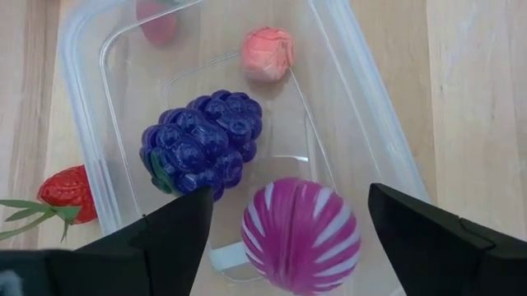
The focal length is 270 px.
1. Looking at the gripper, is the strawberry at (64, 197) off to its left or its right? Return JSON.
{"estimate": "left"}
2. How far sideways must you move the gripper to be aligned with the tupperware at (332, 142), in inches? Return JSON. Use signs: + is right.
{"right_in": 1.1}
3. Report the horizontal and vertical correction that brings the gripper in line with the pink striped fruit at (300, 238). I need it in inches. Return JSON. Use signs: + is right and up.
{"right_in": 0.2, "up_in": -0.6}
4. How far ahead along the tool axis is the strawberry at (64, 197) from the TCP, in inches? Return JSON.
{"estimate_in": 0.7}
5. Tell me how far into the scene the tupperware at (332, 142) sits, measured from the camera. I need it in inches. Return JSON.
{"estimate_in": 6.1}
